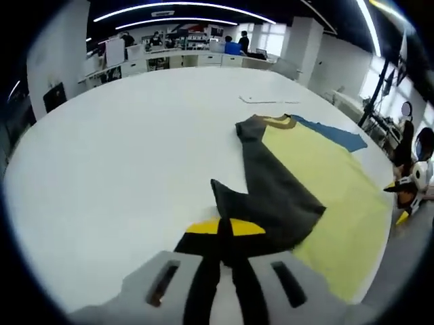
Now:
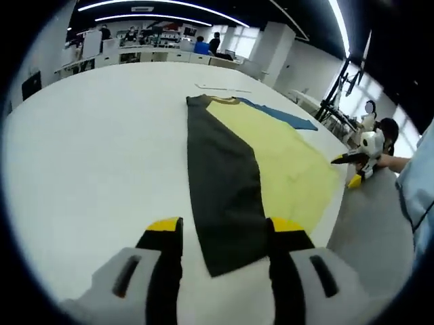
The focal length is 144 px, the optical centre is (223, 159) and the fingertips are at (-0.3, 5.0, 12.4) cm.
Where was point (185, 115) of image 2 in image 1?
[238, 150]
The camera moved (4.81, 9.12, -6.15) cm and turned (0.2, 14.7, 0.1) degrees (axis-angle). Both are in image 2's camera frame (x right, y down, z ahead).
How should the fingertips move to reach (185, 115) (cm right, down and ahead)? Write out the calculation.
Same point in image 1: (238, 150)
Lens distortion: too large to triangulate
Estimated depth ≈ 31.4 cm
Right of the camera ≈ -8.7 cm
Down from the camera ≈ -10.4 cm
From the fingertips = (right, down, depth) − fingertips = (-8.7, -10.4, 31.4) − (-0.3, 5.0, 12.4) = (-8.4, -15.4, 19.0) cm
Between the fingers? no
